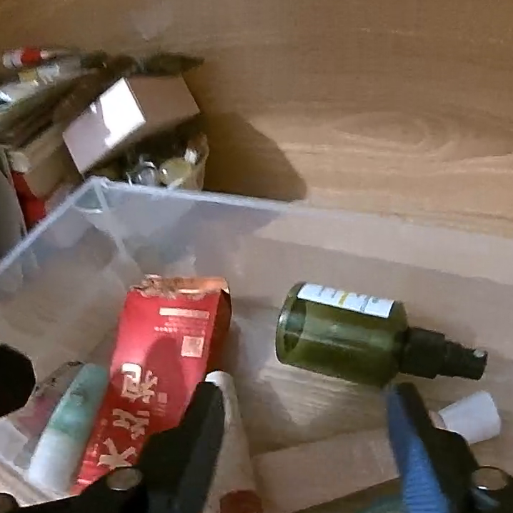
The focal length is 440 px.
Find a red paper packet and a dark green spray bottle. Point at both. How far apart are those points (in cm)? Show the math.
Red paper packet: pixel (161, 377), depth ≈ 20.4 cm
Dark green spray bottle: pixel (354, 334), depth ≈ 18.6 cm
Difference across the image ≈ 9.3 cm
Depth difference = 20.4 - 18.6 = 1.8 cm
Distance = √(difference across the image² + depth difference²) = √(9.3² + 1.8²) = 9.5 cm
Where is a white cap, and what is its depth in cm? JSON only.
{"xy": [474, 417], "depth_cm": 16.9}
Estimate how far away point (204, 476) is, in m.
0.09
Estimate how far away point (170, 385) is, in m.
0.20
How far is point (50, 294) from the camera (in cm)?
21.6
